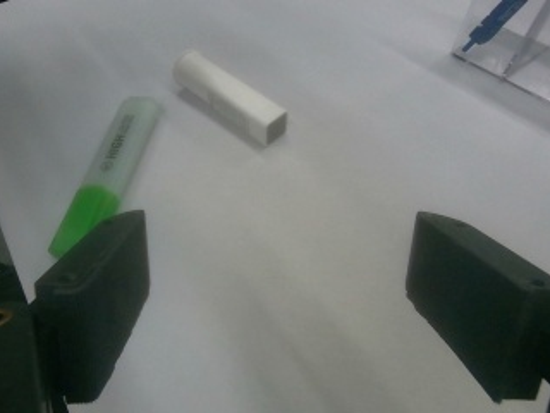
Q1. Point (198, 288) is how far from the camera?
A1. Approximately 181 mm.

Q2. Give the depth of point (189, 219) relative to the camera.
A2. I'd say 204 mm.

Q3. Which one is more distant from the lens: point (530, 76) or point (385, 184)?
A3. Farther: point (530, 76)

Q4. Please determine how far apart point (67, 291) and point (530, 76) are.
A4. Straight line: 294 mm.

